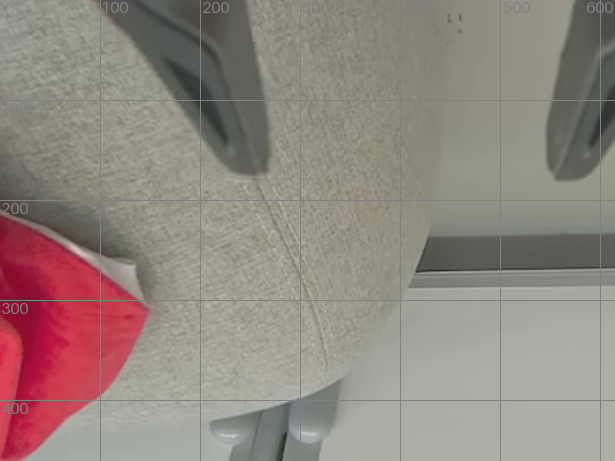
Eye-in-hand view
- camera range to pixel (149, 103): 0.200 m
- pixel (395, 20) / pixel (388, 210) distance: 0.081 m
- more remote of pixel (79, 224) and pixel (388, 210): Pixel (388, 210)
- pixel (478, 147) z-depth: 0.639 m
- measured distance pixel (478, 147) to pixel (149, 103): 0.485 m
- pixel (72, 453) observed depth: 0.664 m
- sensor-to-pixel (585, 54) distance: 0.081 m
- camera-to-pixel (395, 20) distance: 0.271 m
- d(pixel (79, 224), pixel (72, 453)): 0.494 m
